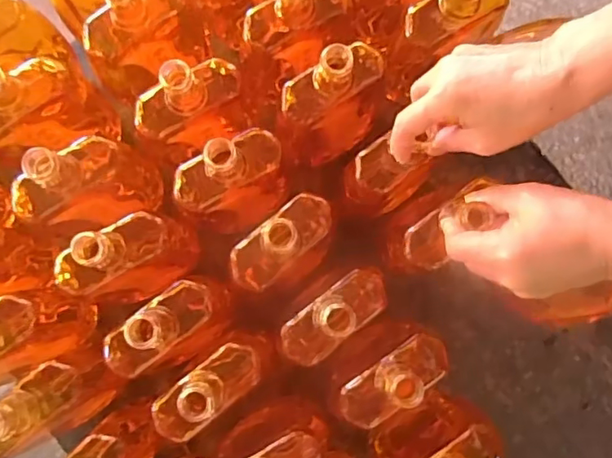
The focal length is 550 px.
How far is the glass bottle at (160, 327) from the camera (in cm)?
47.2
